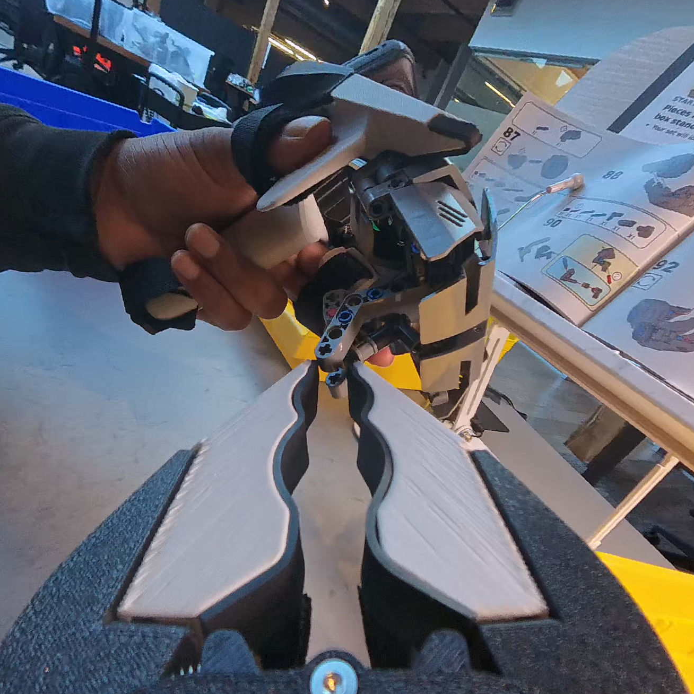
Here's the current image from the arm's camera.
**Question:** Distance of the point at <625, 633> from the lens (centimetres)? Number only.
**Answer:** 5.6

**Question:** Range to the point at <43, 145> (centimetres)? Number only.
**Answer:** 20.8

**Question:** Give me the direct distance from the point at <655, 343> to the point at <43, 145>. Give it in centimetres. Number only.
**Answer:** 31.7

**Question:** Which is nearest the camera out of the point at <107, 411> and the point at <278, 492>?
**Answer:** point at <278, 492>

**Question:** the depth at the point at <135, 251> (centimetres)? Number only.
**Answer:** 21.9

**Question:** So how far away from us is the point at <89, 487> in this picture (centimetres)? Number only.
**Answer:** 21.5

